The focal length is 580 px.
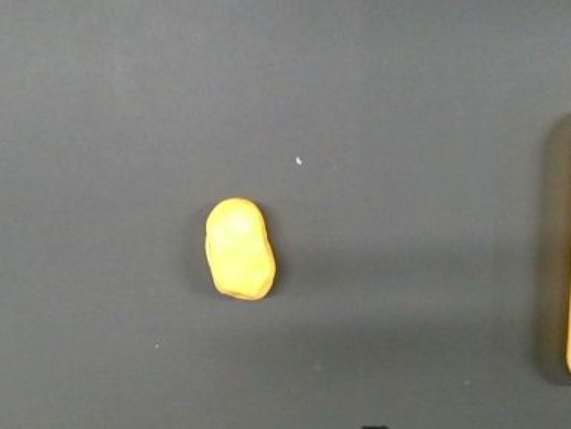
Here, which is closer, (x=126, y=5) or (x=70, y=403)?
(x=126, y=5)

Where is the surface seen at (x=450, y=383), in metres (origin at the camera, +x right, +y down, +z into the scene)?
(0.161, 0.167, 0.573)

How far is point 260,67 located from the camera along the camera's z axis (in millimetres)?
517

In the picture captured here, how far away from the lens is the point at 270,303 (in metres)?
0.551

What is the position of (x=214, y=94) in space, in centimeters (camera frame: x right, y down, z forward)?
(-6.5, -10.7, 51.8)

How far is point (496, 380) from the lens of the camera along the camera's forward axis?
57.5 cm

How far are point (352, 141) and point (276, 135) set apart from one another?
0.225 feet

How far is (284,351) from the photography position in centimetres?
55.9

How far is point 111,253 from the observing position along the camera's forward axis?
0.534m

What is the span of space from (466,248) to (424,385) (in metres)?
0.141

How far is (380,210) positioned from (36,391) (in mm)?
384

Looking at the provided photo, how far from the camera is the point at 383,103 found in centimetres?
52.8

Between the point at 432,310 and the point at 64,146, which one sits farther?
the point at 432,310

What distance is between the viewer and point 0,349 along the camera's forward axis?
54.1 cm

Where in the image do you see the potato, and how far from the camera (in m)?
[239,250], 0.505 m

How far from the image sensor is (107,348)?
0.548 meters

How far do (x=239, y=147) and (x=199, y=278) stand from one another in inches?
5.08
